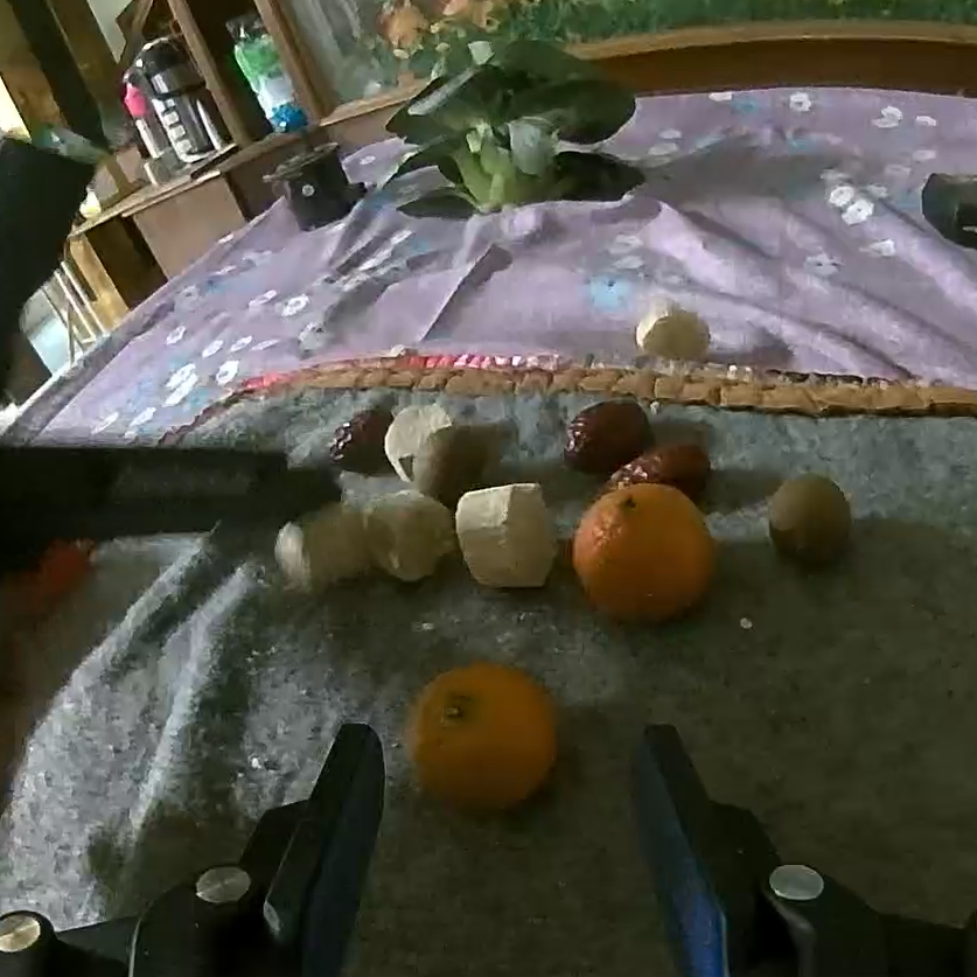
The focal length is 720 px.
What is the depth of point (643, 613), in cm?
17.1
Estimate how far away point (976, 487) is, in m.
0.17
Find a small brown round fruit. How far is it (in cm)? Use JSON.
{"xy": [810, 517], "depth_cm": 16.6}
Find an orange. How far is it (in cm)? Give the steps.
Pixel: (479, 727)
Opposite edges: (407, 737), (555, 737)
Size in the image = 555 − 407 = 148 px
True size ≈ 3.2 cm
Depth = focal length × true size / size in the image = 720 × 3.2 / 148 = 15.6 cm
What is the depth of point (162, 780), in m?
0.19
